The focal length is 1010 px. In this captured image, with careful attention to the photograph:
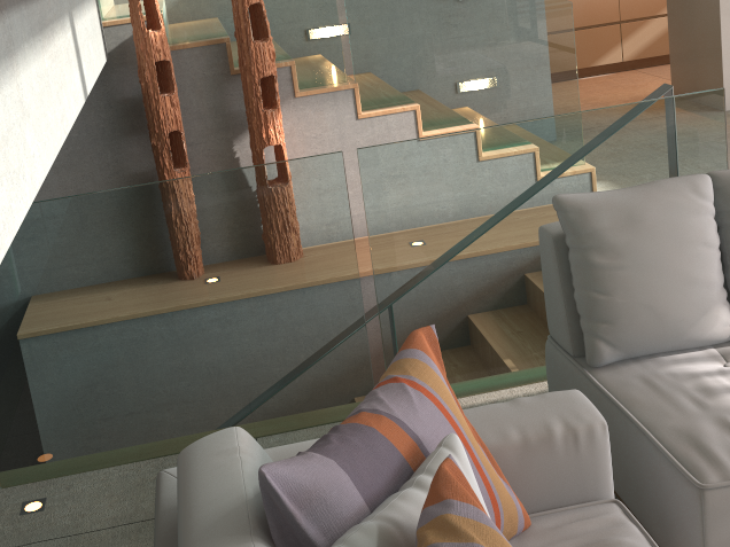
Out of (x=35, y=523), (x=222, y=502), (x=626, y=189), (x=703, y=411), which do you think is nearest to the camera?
(x=222, y=502)

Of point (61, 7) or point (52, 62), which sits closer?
point (52, 62)

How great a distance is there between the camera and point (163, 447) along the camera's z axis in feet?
11.9

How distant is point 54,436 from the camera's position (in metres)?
3.53

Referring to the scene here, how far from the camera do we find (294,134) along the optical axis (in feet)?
17.8

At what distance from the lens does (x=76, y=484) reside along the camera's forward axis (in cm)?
352

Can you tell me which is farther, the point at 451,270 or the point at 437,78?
the point at 437,78

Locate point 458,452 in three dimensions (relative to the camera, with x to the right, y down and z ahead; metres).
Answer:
(0.17, 0.33, 1.95)

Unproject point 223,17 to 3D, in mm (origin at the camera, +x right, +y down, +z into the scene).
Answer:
(-748, -1348, 5226)

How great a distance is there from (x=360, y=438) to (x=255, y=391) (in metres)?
1.74

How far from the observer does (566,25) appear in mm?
5586

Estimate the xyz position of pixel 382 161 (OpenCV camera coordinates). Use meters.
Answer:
(0.06, -0.38, 3.43)

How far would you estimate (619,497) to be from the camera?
3045mm

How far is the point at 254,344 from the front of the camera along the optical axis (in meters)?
3.56

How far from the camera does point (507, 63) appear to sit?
5594mm

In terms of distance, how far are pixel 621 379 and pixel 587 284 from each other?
27 cm

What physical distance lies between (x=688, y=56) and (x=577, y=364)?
538 cm

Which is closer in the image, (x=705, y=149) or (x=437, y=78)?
(x=705, y=149)

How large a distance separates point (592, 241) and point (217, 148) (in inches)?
114

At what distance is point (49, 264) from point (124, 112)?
2.05 meters

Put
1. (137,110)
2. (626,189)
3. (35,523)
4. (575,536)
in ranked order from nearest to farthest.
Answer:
(575,536) → (626,189) → (35,523) → (137,110)

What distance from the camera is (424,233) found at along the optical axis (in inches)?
140

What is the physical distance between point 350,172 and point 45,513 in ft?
8.90
